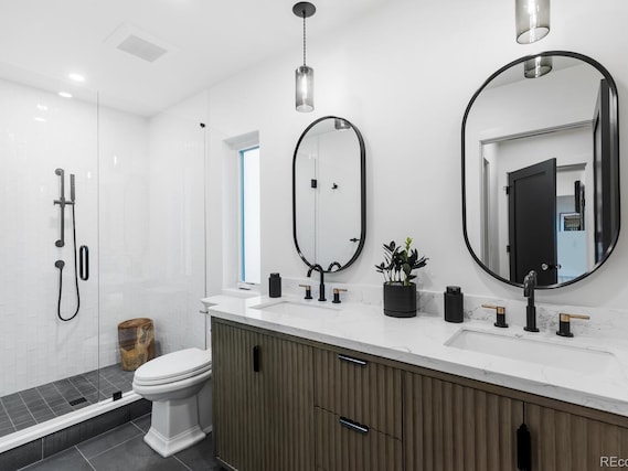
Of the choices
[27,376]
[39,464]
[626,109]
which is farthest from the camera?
[27,376]

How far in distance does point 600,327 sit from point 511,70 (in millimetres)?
1076

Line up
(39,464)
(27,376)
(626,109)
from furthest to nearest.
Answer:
(27,376) > (39,464) > (626,109)

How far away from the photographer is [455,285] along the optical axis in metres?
1.60

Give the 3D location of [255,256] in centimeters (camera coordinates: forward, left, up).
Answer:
(276, 47, -17)

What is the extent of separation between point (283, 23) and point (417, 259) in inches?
62.1

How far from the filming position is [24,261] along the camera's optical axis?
2.68 metres

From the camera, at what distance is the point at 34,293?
8.92ft

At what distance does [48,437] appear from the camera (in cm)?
201

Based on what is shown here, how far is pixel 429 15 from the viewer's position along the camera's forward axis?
5.50 feet

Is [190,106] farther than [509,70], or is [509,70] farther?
[190,106]

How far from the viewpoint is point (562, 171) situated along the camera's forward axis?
1344mm

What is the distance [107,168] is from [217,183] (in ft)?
3.16

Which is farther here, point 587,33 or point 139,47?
point 139,47

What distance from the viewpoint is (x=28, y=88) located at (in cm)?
267

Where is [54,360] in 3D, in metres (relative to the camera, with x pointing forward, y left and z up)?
(2.77, 2.09, -1.00)

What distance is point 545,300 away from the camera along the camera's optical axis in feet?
4.49

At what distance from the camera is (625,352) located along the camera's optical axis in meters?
1.09

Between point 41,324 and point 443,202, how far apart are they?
10.3 feet

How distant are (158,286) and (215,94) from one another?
5.63 feet

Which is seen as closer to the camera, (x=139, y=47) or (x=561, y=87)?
(x=561, y=87)

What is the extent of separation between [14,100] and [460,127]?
3.17 m

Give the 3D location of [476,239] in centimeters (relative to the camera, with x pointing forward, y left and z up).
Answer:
(153, -73, -2)
